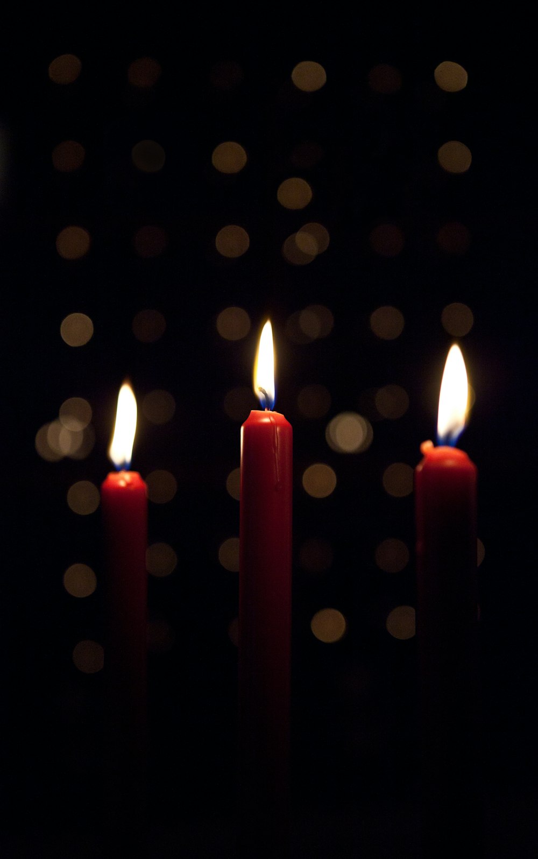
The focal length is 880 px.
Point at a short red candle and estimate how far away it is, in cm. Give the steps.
Location: (264, 628)
Edge pixels: (264, 856), (269, 323)
Size in the image = sqrt((269 - 264)**2 + (856 - 323)**2) = 533 px
Real size ~ 21.7 cm
Depth = focal length * real size / size in the image = 880 * 21.7 / 533 = 35.8 cm
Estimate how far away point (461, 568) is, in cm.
32.9
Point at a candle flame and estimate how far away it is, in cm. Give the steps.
Location: (452, 398)
Edge pixels: (448, 443), (457, 345)
Size in the image = sqrt((457 - 448)**2 + (443 - 345)**2) = 98 px
Real size ~ 4.1 cm
Depth = focal length * real size / size in the image = 880 * 4.1 / 98 = 36.8 cm
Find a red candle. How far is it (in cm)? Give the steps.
Location: (125, 618)
Edge pixels: (125, 384), (125, 844)
Size in the image = 844 - 384 = 460 px
Real size ~ 20.3 cm
Depth = focal length * real size / size in the image = 880 * 20.3 / 460 = 38.8 cm
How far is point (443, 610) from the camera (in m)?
0.328
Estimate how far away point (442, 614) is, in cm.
32.8
